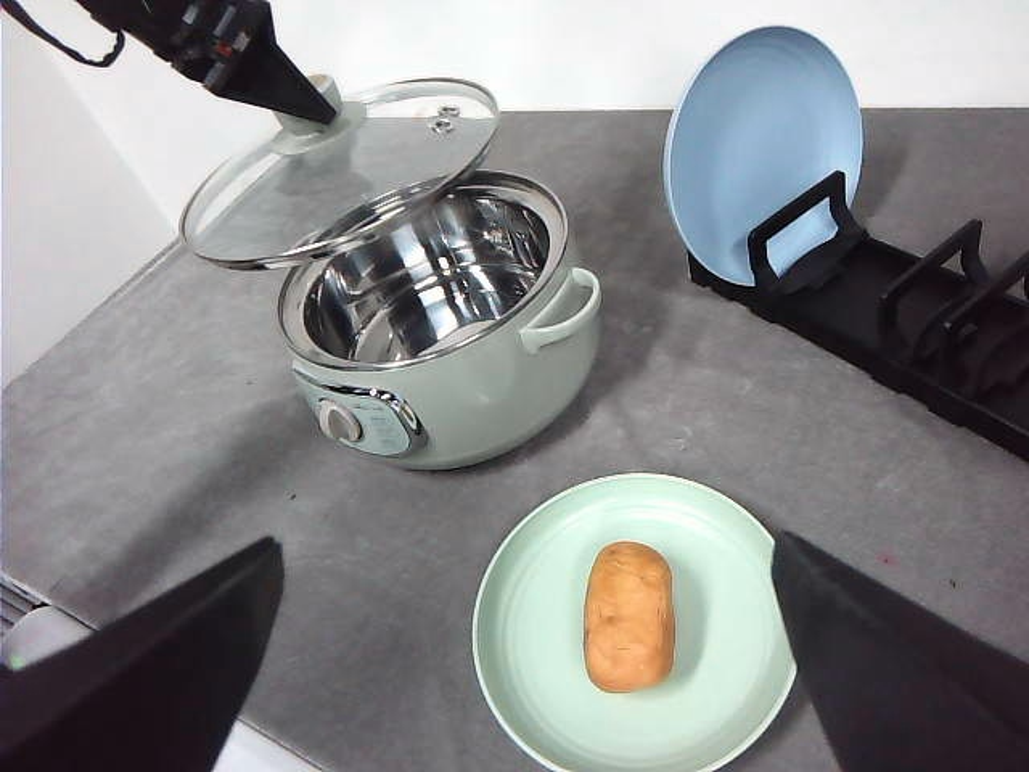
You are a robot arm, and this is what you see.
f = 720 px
Operator: Whats the length of the potato
Robot: 0.086 m
Operator: What does the potato measure across?
Robot: 0.051 m
Operator: what is distance of the black dish rack to the camera
Robot: 0.534 m
Operator: What is the Euclidean distance between the black dish rack at [938, 333] and the potato at [631, 615]?
Robot: 0.317 m
Operator: distance the green plate at [695, 722] and the light blue plate at [766, 119]
Robot: 0.466 m
